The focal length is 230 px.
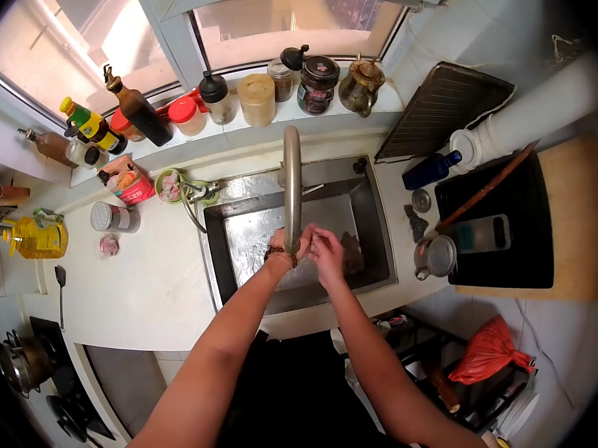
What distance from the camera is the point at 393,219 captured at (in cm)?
72.1

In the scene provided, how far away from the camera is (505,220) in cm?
46.4

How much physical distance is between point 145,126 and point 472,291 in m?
1.255

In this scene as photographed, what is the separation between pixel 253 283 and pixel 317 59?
0.496 metres

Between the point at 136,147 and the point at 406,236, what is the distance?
0.885 m

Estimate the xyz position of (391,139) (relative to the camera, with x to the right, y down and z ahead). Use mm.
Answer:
(271, -243, 599)

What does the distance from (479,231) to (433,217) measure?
19.7 centimetres

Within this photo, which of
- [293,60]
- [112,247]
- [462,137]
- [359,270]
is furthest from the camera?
[359,270]

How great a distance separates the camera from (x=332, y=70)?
0.412 metres

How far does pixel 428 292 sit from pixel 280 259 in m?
0.613

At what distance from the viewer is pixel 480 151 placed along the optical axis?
450 mm

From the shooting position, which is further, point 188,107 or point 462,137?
point 462,137

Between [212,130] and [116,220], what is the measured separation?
0.387 metres

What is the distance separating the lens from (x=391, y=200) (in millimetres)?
725

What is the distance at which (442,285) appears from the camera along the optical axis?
72.9 cm

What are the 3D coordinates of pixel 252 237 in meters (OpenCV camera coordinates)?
(-0.180, 0.054, 0.890)

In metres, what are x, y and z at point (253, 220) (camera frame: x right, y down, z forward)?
(-0.180, -0.013, 0.899)

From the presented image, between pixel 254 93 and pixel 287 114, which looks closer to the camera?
pixel 254 93

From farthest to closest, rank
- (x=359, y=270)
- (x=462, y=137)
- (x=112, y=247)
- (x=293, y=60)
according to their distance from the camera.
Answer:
(x=359, y=270) > (x=112, y=247) > (x=462, y=137) > (x=293, y=60)

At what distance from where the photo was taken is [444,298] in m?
0.921

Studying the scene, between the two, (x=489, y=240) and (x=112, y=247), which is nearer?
(x=489, y=240)

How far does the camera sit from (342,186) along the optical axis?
0.895 meters

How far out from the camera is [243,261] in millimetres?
883
